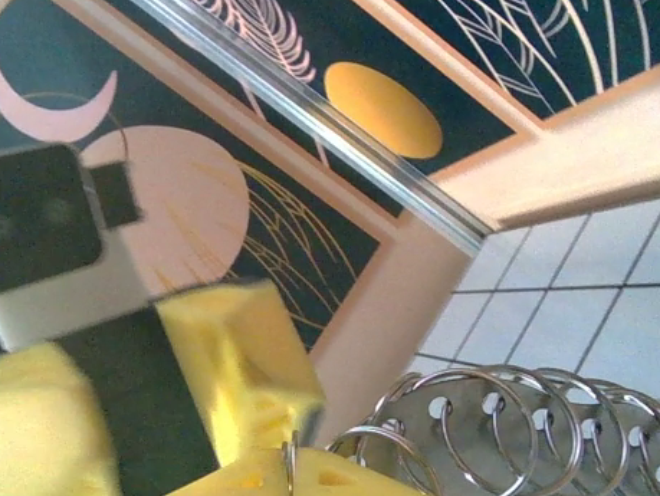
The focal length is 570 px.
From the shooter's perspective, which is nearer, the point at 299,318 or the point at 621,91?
the point at 621,91

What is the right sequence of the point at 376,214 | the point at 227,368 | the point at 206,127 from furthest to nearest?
the point at 376,214 → the point at 206,127 → the point at 227,368

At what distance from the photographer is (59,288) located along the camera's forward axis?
0.170 metres

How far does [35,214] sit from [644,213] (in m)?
0.546

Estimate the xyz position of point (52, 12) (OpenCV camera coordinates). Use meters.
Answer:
(-0.375, -0.320, 0.747)

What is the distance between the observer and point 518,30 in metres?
0.511

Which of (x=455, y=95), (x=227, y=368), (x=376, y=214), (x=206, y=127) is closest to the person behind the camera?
(x=227, y=368)

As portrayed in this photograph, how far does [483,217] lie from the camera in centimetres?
84.7

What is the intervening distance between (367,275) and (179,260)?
0.271m

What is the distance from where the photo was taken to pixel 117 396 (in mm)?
167

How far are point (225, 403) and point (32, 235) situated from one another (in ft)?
0.276

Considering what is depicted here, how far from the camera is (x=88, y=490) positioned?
98 millimetres

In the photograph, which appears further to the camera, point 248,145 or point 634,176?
point 248,145

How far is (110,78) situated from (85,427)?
76.1cm

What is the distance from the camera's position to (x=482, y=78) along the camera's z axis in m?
0.589

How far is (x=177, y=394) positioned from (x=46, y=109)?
0.690m

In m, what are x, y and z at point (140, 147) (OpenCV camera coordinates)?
(-0.260, -0.138, 0.765)

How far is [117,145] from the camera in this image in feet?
2.478

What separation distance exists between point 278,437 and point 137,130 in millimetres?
717

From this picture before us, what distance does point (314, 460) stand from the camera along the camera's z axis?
0.273ft

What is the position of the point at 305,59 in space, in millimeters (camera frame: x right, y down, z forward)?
(-33, -243, 744)

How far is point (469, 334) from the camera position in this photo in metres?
0.689

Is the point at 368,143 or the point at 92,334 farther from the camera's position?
the point at 368,143
